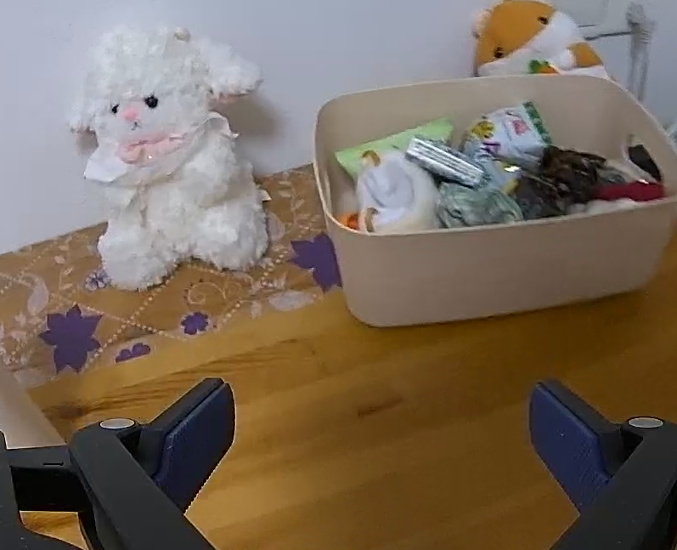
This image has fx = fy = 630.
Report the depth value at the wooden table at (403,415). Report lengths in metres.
0.47 m
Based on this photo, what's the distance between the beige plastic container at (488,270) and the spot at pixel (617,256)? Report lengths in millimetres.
111 mm
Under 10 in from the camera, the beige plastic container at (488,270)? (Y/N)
N
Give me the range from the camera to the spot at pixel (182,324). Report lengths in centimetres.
55 cm
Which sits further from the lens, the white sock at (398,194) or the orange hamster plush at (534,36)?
The orange hamster plush
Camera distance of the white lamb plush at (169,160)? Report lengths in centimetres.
50 cm
